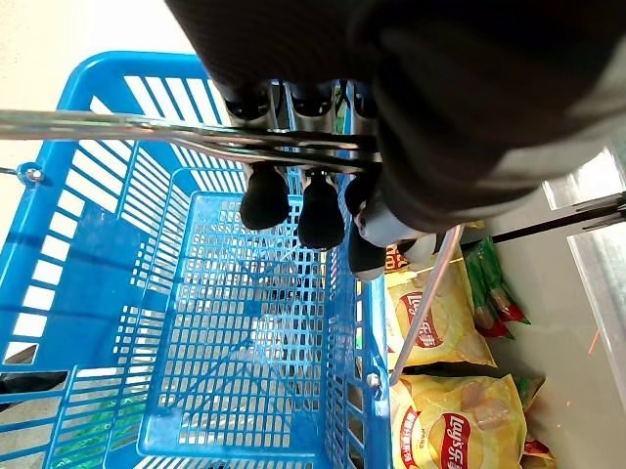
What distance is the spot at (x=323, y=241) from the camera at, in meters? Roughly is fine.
0.13m
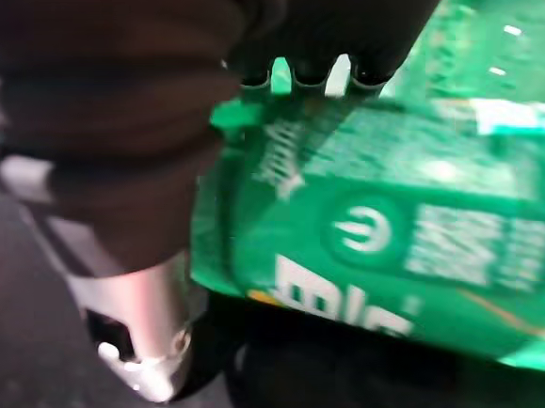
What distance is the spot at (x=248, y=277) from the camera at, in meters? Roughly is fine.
0.09m
